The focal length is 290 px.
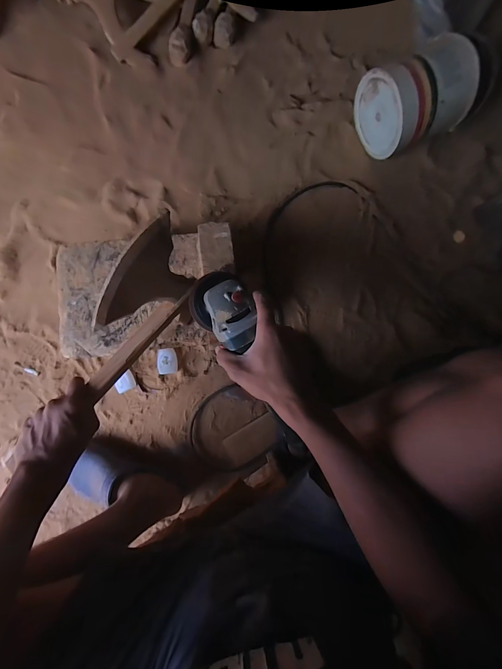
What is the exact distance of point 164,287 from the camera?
0.397 meters

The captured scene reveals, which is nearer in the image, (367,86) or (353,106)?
(367,86)

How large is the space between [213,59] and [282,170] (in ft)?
1.041

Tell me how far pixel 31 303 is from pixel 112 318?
1.551 feet

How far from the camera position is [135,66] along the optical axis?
704mm

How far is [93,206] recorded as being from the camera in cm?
68.5

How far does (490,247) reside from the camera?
73.5 centimetres

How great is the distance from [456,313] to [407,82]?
0.510 meters

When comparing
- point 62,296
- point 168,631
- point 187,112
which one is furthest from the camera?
point 187,112

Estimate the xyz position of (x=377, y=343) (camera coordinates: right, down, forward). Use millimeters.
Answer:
(316, 22, 733)

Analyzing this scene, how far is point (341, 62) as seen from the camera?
0.737m

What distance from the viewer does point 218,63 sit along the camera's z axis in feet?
2.367

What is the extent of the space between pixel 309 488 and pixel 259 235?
560mm

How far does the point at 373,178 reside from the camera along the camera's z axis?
74.3 centimetres

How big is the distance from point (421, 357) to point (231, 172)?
0.650m

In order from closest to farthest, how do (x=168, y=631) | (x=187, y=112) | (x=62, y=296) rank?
(x=168, y=631), (x=62, y=296), (x=187, y=112)

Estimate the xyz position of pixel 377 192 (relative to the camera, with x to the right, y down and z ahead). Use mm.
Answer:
(323, -362, 745)

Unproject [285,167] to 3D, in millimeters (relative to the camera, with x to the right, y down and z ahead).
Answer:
(87, -416, 729)

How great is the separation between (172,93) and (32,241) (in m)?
0.490

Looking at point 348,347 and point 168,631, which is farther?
point 348,347

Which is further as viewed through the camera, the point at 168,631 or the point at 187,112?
the point at 187,112

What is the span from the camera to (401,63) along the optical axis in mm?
597

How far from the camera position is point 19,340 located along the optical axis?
2.184 ft
